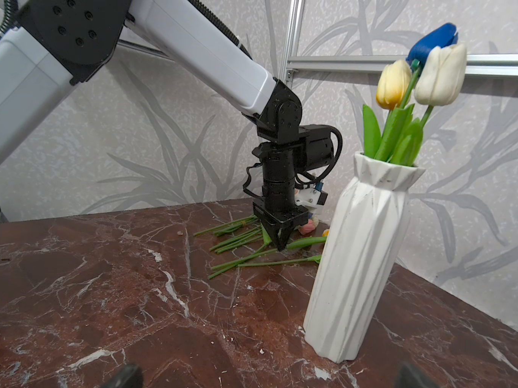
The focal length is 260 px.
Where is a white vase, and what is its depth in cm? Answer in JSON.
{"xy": [367, 230], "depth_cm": 27.1}
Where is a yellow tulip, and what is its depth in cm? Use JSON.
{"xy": [395, 76], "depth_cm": 26.2}
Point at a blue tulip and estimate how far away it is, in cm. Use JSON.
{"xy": [443, 36], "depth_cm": 22.7}
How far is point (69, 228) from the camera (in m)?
0.520
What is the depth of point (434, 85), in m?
0.217
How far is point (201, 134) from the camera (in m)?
0.753
